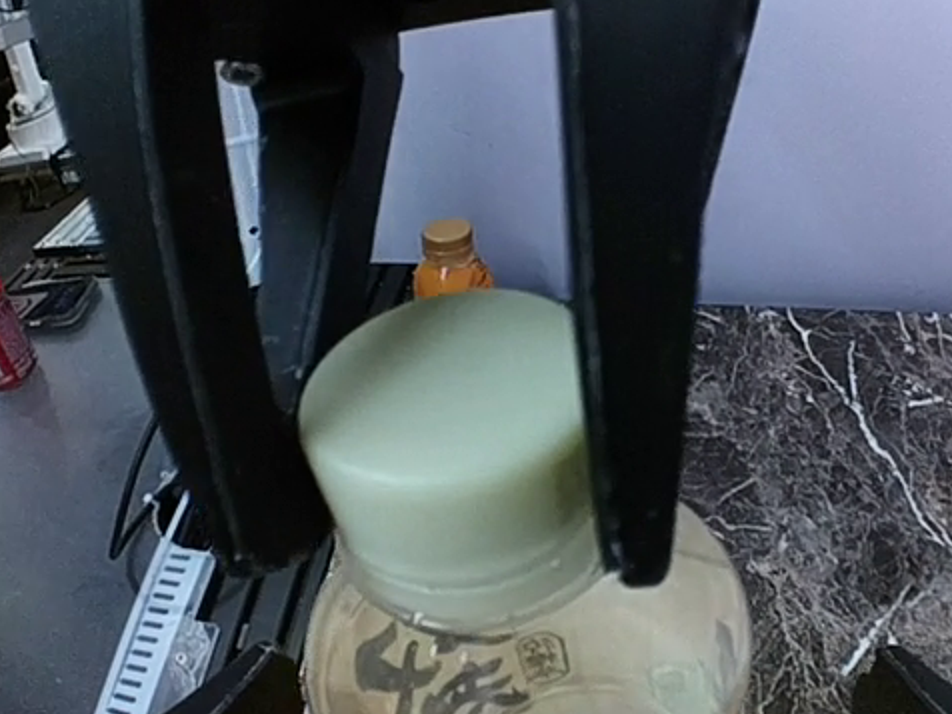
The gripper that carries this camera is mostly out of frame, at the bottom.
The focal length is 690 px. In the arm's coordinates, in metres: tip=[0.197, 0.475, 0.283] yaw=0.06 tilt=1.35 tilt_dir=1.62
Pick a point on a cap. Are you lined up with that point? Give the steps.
Cap: pixel (441, 415)
Spot straight below the gripper: (581, 693)
Error right in the picture: about -0.013 m
Error up in the picture: about -0.002 m
Picture right, in the arm's axes = (cos(yaw), sin(yaw)) = (cos(0.06), sin(0.06)) = (0.998, 0.060)
Picture up, in the arm's axes = (-sin(yaw), cos(yaw)) = (-0.060, 0.998)
Move = error right * picture right + error up * picture up = -0.013 * (0.998, 0.060) + (-0.002) * (-0.060, 0.998) = (-0.013, -0.003) m
New position = tip + move = (0.197, 0.475) + (-0.013, -0.003) = (0.184, 0.472) m
Distance to move = sqrt((-0.013)^2 + (-0.003)^2) = 0.013 m
Lined up (within 0.02 m)? 0.013 < 0.02, so yes
